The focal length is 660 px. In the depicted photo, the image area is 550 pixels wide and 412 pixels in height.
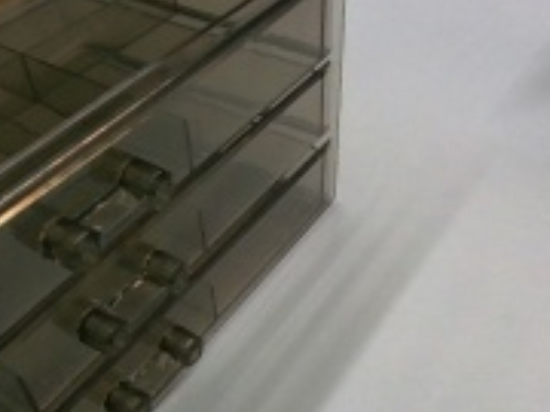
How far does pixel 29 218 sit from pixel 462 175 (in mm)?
207

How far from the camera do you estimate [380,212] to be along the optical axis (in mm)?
279

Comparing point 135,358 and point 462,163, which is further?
point 462,163

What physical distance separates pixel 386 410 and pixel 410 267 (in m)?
0.065

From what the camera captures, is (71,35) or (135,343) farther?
(71,35)

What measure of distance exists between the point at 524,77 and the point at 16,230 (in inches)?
11.59

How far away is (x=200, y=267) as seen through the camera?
0.208 m

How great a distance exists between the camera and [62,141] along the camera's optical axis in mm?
146

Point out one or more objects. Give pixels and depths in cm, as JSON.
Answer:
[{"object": "box", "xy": [68, 181], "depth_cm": 14.6}]

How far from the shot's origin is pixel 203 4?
24.6 centimetres

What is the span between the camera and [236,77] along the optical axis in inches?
7.48

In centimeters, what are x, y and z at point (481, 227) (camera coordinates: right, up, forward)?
(8.4, -0.9, 27.1)

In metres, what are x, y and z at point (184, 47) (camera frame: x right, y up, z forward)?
(-0.023, 0.041, 0.174)

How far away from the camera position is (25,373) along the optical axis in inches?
6.14

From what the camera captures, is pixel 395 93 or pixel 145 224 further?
pixel 395 93

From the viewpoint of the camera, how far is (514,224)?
0.271 m

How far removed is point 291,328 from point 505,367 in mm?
73

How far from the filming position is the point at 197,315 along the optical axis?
0.217 metres
